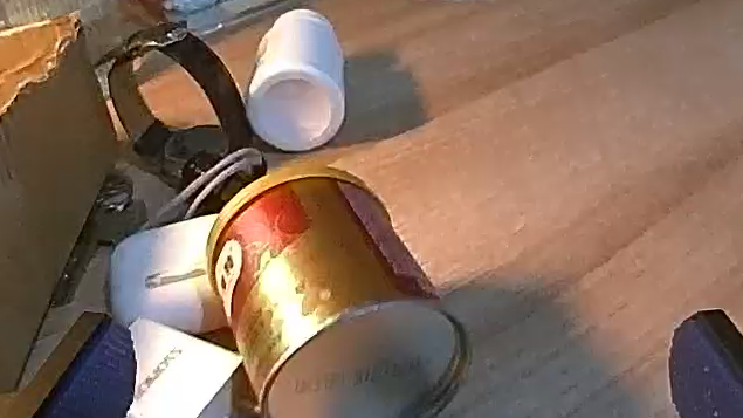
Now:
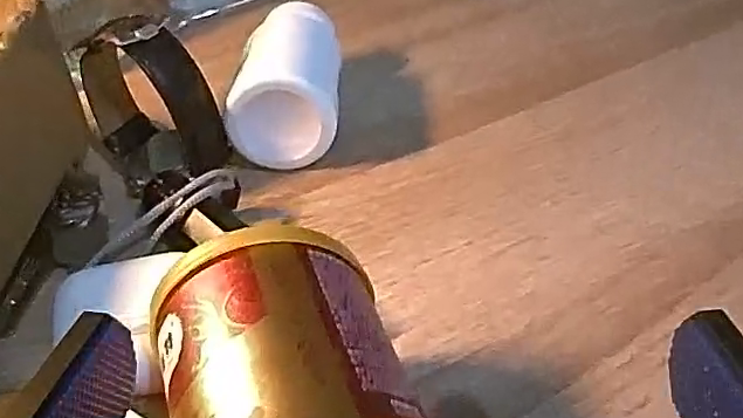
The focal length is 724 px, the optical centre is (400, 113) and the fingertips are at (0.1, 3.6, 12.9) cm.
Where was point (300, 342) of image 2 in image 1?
[341, 242]
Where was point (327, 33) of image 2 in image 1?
[328, 33]
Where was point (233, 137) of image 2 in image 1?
[255, 124]
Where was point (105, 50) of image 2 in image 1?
[135, 60]
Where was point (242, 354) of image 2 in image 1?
[295, 256]
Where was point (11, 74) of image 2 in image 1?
[59, 87]
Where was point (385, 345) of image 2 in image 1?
[408, 250]
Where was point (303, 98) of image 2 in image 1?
[315, 85]
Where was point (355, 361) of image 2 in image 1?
[386, 255]
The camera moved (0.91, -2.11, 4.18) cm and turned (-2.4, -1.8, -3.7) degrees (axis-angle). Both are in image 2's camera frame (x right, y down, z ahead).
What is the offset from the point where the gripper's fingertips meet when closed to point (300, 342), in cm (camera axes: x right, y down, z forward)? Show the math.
In image 1: (341, 242)
Lens distortion: small
With the camera's turn undone = (341, 242) rotated by (2.4, 1.8, 3.7) degrees = (357, 207)
Shift in y = 207 - 342 = -135 px
Pixels from centre = 207 - 113 = 94 px
Depth = (focal length · move down - pixels from centre · move ahead) / shift = (724 · (-2.11) - 94 · 4.18) / (-135) = (-1527.64 - 392.92) / (-135) = -1920.56 / (-135) = 14.2 cm
Right of the camera ≈ -2.1 cm
Down from the camera ≈ 4.7 cm
Offset = (right, down, depth) - fingertips = (-2.1, 4.7, 14.2) - (0.1, 3.6, 12.9) = (-2.2, 1.1, 1.3) cm
Between the fingers? maybe
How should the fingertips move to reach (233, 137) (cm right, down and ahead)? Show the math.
In image 1: (255, 124)
Lens distortion: small
With the camera's turn undone = (255, 124) rotated by (2.4, 1.8, 3.7) degrees = (279, 85)
Shift in y = 85 - 137 = -52 px
Pixels from centre = 85 - 113 = -28 px
Depth = (focal length · move down - pixels from centre · move ahead) / shift = (724 · (-2.11) - (-28) · 4.18) / (-52) = (-1527.64 - (-117.04)) / (-52) = -1410.6 / (-52) = 27.1 cm
Right of the camera = (x - centre x) · depth / focal length = (233 - 400) · 27.1 / 724 = -6.3 cm
Down from the camera = (y - centre y) · depth / focal length = (137 - 113) · 27.1 / 724 = 0.9 cm
Offset = (right, down, depth) - fingertips = (-6.3, 0.9, 27.1) - (0.1, 3.6, 12.9) = (-6.4, -2.7, 14.2) cm
Between the fingers? no
